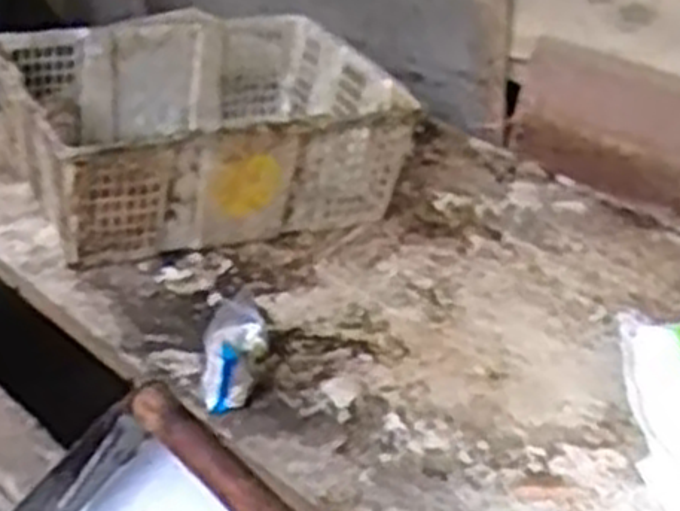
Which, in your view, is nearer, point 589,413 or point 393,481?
point 393,481

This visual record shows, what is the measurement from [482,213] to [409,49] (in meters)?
0.381

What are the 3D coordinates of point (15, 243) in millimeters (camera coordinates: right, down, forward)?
(-381, -14, 1295)

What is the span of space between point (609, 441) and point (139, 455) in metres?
0.649

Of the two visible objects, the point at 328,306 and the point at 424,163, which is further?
the point at 424,163

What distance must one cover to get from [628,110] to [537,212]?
0.721ft

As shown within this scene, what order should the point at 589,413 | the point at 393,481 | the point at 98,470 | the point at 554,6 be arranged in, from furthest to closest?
the point at 554,6 → the point at 589,413 → the point at 393,481 → the point at 98,470

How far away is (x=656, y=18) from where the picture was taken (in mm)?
1532

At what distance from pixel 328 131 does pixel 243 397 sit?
400 millimetres

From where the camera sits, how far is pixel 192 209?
1.311 meters

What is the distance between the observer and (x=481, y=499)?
1.034 metres

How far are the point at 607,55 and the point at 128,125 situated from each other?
66.8 centimetres

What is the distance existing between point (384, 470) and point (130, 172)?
434 mm

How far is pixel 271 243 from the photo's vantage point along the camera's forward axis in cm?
137.7

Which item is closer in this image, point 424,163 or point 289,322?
point 289,322

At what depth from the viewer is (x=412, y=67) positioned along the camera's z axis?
179.7 cm

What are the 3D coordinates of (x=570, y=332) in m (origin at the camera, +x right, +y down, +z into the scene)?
(0.256, 0.087, 1.297)

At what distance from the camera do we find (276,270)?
1.339 metres

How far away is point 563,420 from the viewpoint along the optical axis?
1152mm

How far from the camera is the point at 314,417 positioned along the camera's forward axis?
1.103 metres

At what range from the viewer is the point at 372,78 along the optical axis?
1499 millimetres

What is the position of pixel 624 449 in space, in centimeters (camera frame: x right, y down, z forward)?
(27.4, 18.8, 113.2)

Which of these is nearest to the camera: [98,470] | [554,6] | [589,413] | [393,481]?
[98,470]
